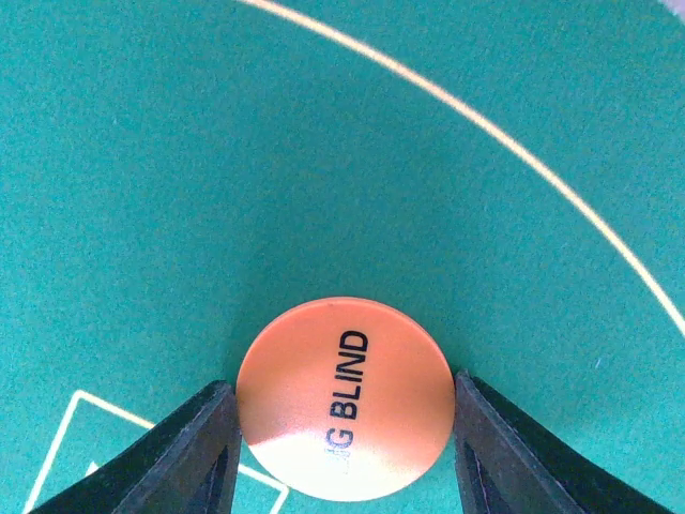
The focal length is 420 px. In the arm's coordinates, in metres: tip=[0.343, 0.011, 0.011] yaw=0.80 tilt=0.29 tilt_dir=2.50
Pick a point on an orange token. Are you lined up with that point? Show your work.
Orange token: pixel (346, 388)
Going straight down, the gripper lands at: (346, 402)
Gap right in the image: about 0.001 m
Gap up in the image: about 0.006 m
Image right, in the arm's axes = (cos(yaw), sin(yaw)) = (cos(0.80), sin(0.80)) = (0.697, 0.717)
Image up, in the arm's axes = (-sin(yaw), cos(yaw)) = (-0.717, 0.697)
Move = gap right * image right + gap up * image up = 0.001 * (0.697, 0.717) + 0.006 * (-0.717, 0.697) = (-0.004, 0.005) m
Goal = tip + move = (0.343, 0.011) + (-0.004, 0.005) = (0.339, 0.016) m
Distance to move = sqrt((-0.004)^2 + 0.005^2) = 0.006 m
Lined up (within 0.02 m)? 0.006 < 0.02, so yes
